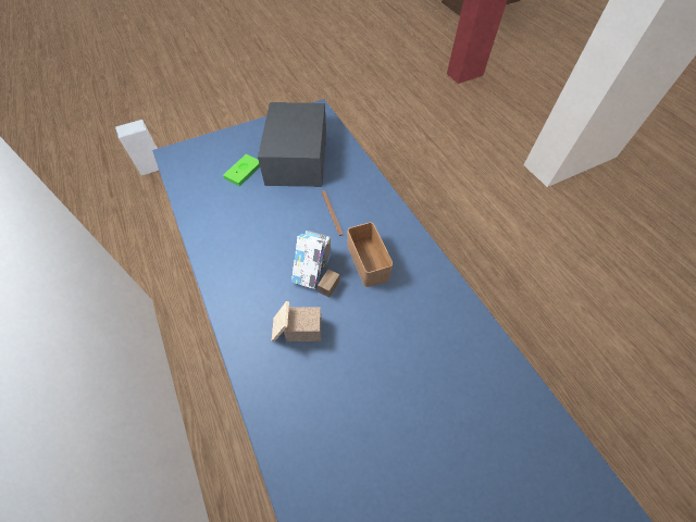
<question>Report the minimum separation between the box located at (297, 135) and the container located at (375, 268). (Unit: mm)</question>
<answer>189</answer>
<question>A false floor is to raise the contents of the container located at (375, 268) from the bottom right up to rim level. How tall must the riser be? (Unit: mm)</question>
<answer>57</answer>
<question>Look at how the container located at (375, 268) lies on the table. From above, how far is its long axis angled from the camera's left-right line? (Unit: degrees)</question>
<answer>71</answer>
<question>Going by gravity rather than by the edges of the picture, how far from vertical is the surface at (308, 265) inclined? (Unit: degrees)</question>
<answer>34</answer>
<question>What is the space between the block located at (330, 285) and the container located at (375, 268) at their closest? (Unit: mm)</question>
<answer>46</answer>
